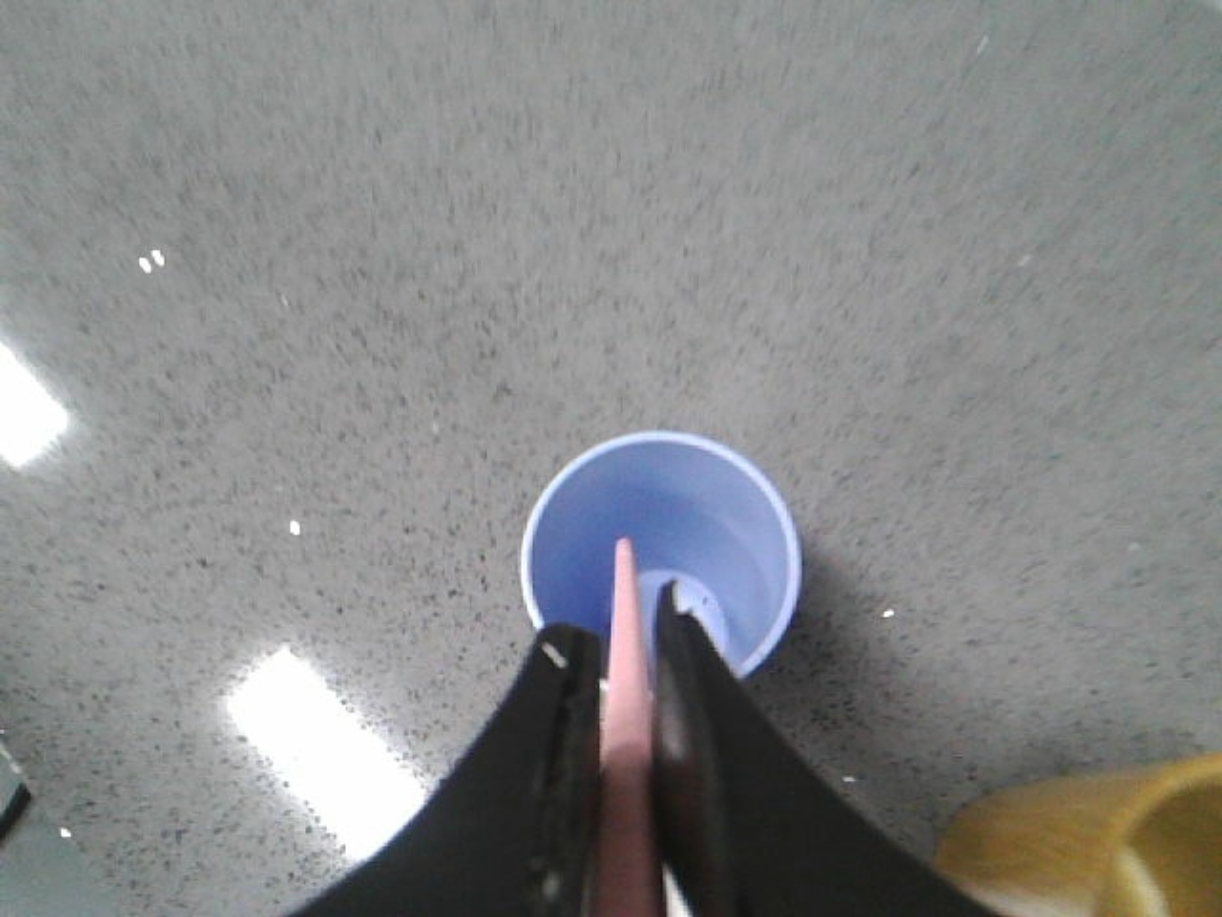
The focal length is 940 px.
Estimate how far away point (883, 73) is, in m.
0.469
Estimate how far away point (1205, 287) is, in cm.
41.1
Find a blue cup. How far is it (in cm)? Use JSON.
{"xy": [707, 524], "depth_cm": 31.7}
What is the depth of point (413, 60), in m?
0.489
